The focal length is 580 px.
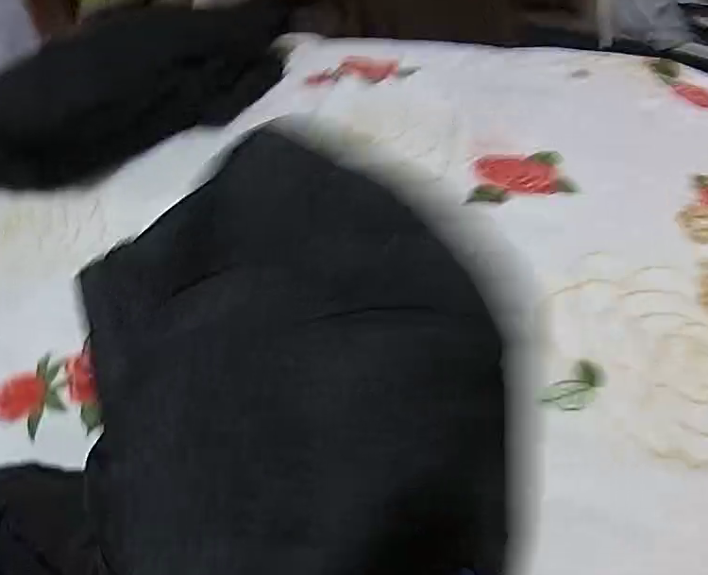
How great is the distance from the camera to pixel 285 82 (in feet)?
2.586

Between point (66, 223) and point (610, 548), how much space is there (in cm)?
56.3

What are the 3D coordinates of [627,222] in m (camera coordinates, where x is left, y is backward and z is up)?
(-0.251, -0.487, 0.068)

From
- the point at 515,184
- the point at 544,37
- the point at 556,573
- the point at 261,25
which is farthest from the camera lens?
the point at 544,37

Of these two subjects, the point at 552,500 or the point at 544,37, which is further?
the point at 544,37

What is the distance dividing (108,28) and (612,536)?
2.870ft

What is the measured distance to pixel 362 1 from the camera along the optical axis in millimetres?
1352

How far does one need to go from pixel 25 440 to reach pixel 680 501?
0.425m

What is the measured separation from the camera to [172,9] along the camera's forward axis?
33.35 inches

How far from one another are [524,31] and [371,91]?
72.8 centimetres

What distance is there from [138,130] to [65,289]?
0.248 m

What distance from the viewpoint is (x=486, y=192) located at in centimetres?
52.8

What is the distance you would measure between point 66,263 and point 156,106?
0.249 meters

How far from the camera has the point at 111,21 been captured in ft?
2.613

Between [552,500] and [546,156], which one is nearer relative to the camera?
[552,500]

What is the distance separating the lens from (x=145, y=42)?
718 mm

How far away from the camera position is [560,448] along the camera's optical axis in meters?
0.320

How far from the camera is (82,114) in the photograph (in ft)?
1.883

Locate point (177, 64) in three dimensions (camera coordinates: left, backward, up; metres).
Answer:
(0.207, -0.692, 0.295)

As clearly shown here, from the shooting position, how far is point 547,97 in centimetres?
69.8

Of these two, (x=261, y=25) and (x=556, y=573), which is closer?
(x=556, y=573)

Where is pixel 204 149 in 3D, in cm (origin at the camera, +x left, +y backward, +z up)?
(16.4, -64.5, 16.2)

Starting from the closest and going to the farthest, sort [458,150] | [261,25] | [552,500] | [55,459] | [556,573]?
[556,573], [552,500], [55,459], [458,150], [261,25]
